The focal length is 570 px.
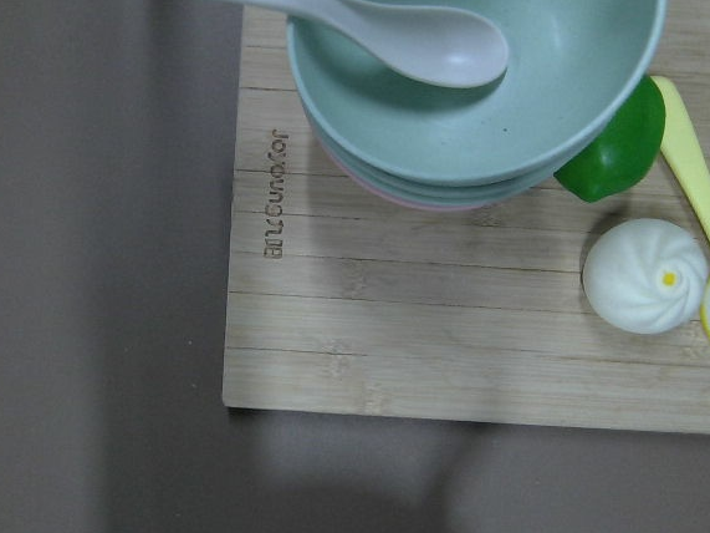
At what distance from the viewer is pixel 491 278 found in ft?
1.05

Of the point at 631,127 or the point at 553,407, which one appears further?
the point at 553,407

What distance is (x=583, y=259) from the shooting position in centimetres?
32.2

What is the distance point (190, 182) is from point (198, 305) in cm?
7.1

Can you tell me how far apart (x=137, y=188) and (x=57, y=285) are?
0.07m

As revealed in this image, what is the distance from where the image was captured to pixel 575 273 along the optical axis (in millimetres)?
322

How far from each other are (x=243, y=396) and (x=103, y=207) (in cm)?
13.4

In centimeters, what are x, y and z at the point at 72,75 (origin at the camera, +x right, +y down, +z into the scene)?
(-16.1, -10.9, 32.7)

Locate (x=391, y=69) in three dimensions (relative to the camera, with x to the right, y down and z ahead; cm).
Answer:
(1.6, -9.0, 26.4)

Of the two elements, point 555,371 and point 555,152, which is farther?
point 555,371

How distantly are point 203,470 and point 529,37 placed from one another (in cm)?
28.2

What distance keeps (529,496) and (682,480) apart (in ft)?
0.29

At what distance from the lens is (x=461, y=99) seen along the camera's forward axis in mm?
263

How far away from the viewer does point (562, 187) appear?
1.054ft

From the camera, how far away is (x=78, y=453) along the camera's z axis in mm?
328

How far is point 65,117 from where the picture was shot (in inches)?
12.86

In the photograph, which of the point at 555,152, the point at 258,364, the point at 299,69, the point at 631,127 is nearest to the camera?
the point at 555,152

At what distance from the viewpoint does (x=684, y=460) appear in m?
0.33

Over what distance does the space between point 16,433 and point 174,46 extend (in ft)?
0.79

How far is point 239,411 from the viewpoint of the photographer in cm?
32.9

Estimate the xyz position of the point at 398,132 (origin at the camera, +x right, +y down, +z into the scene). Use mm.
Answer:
(19, -60, 257)

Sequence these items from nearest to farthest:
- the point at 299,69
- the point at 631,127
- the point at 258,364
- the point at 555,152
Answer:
1. the point at 555,152
2. the point at 299,69
3. the point at 631,127
4. the point at 258,364

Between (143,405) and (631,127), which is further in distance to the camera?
(143,405)
